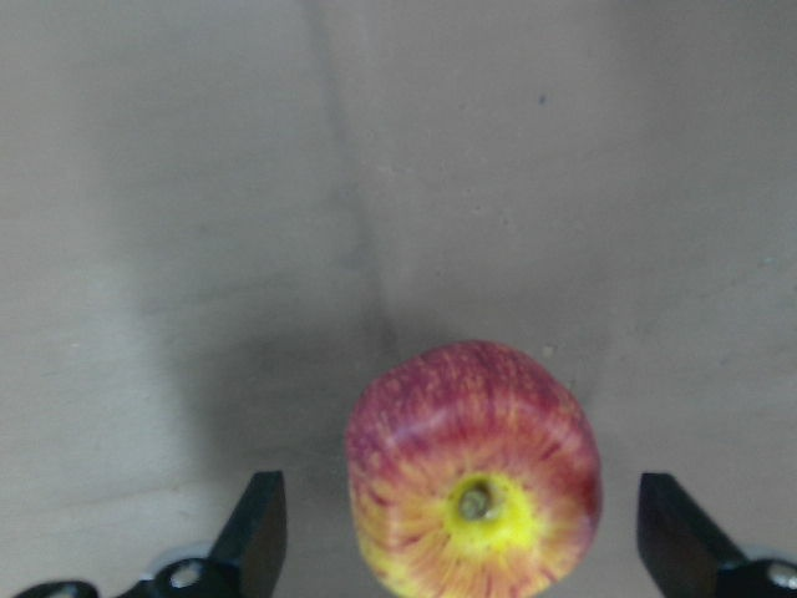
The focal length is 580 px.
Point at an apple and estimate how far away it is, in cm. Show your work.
Pixel: (471, 451)
Endpoints: (349, 469), (599, 469)
Size in the image = 599 - 349 = 250 px
True size ≈ 6.9 cm
Distance from the camera = focal length × true size / size in the image = 580 × 6.9 / 250 = 16.0 cm
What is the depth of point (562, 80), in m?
0.189
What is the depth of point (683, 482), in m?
0.209
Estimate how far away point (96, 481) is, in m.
0.216
